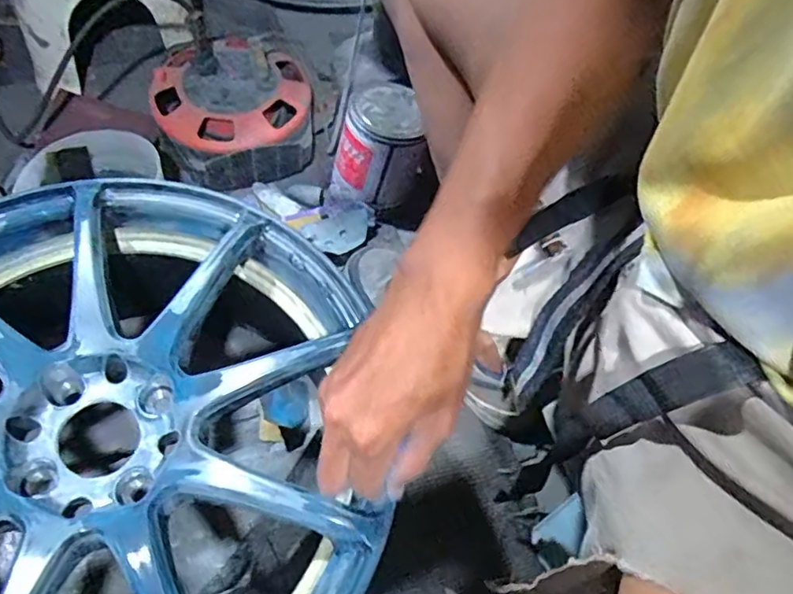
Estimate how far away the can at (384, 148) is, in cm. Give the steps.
Edges: (378, 84), (378, 213)
Actual span ≈ 16.5 cm
Apparent span = 213 − 84 = 129 px
Focal length ≈ 590 px
Depth = focal length × actual span / apparent span = 590 × 16.5 / 129 = 75.5 cm
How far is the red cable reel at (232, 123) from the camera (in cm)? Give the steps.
Edges: (150, 106), (313, 106)
Actual span ≈ 21.9 cm
Apparent span = 313 − 150 = 163 px
Depth = focal length × actual span / apparent span = 590 × 21.9 / 163 = 79.3 cm
